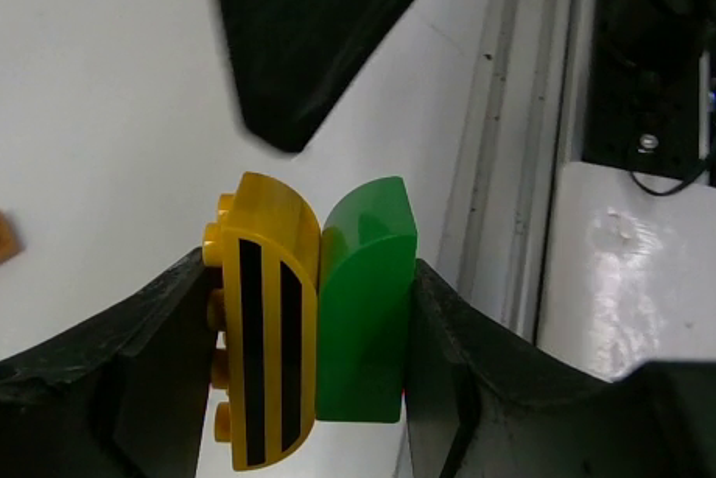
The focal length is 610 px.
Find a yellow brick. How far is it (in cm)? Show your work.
Location: (254, 321)
Edges: (261, 175), (261, 466)
Size in the image = 466 - 175 = 291 px
Real size ≈ 6.5 cm
Depth = focal length * real size / size in the image = 610 * 6.5 / 291 = 13.6 cm
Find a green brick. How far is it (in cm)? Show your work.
Location: (365, 305)
Edges: (362, 421), (372, 181)
Size in the image = sqrt((372 - 362)^2 + (421 - 181)^2) = 240 px
Real size ≈ 5.3 cm
Depth = focal length * real size / size in the image = 610 * 5.3 / 240 = 13.5 cm
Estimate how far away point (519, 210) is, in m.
0.388
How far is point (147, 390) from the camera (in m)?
0.091
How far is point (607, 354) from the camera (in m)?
0.337
